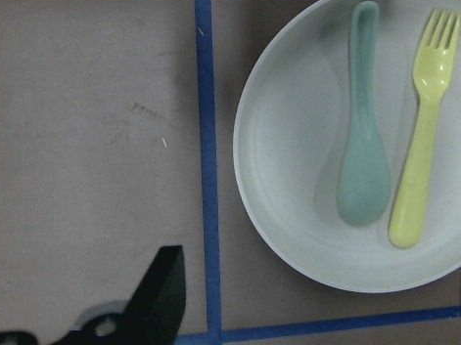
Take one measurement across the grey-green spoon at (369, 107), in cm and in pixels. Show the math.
Actual size ~ 15.1 cm
Opposite edges: (361, 224), (377, 5)
Size in the image = sqrt((377 - 361)**2 + (224 - 5)**2) = 220 px
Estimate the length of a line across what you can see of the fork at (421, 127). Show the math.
Actual size ~ 16.2 cm
Opposite edges: (400, 247), (443, 11)
Size in the image = sqrt((443 - 400)**2 + (247 - 11)**2) = 240 px
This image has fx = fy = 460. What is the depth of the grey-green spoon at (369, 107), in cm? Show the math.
Distance = focal length * actual size / size in the image = 460 * 15.1 / 220 = 31.6 cm
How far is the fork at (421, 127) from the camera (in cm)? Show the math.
Distance = focal length * actual size / size in the image = 460 * 16.2 / 240 = 31.1 cm
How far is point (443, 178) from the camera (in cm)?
33.0
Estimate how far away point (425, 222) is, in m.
0.334
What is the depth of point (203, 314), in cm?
32.5
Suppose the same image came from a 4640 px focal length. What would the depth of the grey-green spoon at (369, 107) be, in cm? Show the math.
Distance = focal length * actual size / size in the image = 4640 * 15.1 / 220 = 318.5 cm
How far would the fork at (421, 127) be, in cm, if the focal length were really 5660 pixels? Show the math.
Distance = focal length * actual size / size in the image = 5660 * 16.2 / 240 = 382.1 cm
